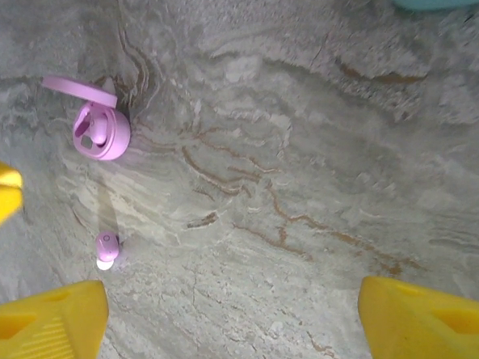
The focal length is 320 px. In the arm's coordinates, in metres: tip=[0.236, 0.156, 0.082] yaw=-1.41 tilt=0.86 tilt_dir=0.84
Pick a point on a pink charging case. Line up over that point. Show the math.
Pink charging case: at (102, 128)
Going straight down, the gripper lands at: (316, 270)
Error right in the picture ≈ -0.140 m
Error up in the picture ≈ 0.093 m
Picture right, in the arm's axes = (cos(yaw), sin(yaw)) = (cos(-1.41), sin(-1.41)) = (0.160, -0.987)
Picture up, in the arm's axes = (-sin(yaw), cos(yaw)) = (0.987, 0.160)
Move = error right × picture right + error up × picture up = -0.140 × (0.160, -0.987) + 0.093 × (0.987, 0.160) = (0.069, 0.153) m
New position = tip + move = (0.236, 0.156) + (0.069, 0.153) = (0.305, 0.309) m
Distance to move = √(0.069² + 0.153²) = 0.168 m
Already lined up (within 0.02 m)? 0.168 ≥ 0.02, so no
